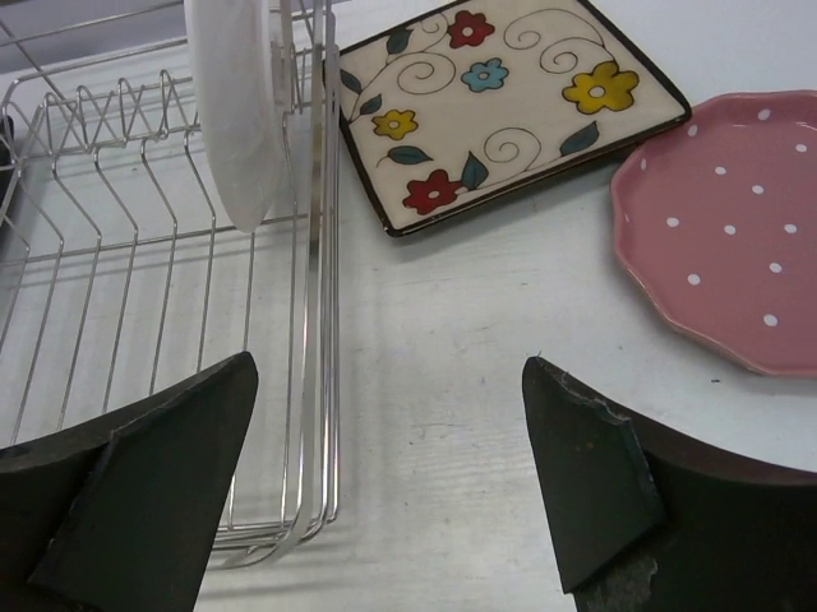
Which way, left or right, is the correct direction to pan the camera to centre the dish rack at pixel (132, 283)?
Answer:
left
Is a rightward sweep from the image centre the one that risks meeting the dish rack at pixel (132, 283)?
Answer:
no
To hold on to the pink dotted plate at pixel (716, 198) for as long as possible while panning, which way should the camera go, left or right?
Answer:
right
